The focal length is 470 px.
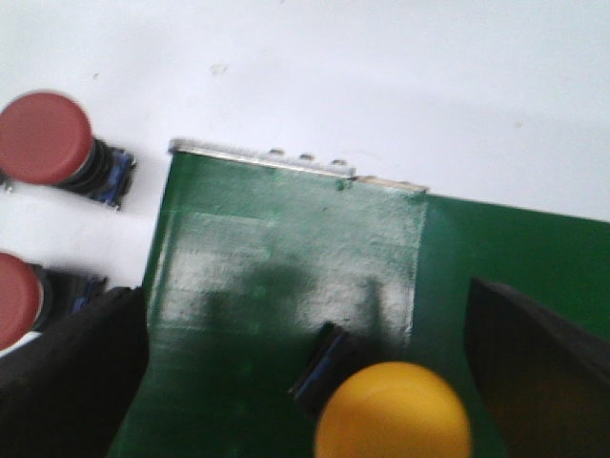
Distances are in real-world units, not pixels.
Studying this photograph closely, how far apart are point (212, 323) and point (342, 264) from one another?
5.8 centimetres

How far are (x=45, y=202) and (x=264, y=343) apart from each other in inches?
6.00

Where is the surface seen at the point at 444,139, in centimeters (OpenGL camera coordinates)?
(8.2, 4.1, -27.7)

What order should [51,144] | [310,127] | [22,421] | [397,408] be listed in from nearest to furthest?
[22,421]
[397,408]
[51,144]
[310,127]

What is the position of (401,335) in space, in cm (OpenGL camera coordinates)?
(3.9, -5.1, -19.2)

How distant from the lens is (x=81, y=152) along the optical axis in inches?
7.55

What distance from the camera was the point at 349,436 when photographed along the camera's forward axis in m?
0.132

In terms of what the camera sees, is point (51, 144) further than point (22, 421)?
Yes

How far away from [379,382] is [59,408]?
0.090m

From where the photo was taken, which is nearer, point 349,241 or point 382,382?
point 382,382

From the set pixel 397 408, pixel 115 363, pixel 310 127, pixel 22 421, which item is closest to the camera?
pixel 22 421

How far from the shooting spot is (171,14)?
28.0 centimetres

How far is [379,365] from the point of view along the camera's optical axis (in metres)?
0.146

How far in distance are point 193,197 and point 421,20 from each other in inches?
7.35

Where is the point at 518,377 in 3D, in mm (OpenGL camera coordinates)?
(42, -33, -94)

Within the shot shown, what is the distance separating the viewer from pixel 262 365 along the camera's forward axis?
7.37 inches

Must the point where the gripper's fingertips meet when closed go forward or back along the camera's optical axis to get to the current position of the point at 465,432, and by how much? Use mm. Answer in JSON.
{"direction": "forward", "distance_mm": 19}

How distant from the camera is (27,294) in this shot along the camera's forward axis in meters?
0.180

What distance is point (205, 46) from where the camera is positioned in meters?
0.278

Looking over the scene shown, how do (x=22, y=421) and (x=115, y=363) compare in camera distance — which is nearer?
(x=22, y=421)

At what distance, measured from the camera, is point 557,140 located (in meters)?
0.281

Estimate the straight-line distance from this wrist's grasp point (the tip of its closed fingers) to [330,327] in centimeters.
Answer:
7.7

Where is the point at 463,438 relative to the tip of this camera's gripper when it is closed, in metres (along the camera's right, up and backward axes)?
(0.045, -0.032, -0.018)

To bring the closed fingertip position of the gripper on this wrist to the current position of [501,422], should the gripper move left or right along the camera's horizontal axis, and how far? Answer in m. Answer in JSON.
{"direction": "right", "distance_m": 0.042}

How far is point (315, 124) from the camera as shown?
0.899ft

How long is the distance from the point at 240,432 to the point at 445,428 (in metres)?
0.085

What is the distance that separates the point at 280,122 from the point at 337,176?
0.088 metres
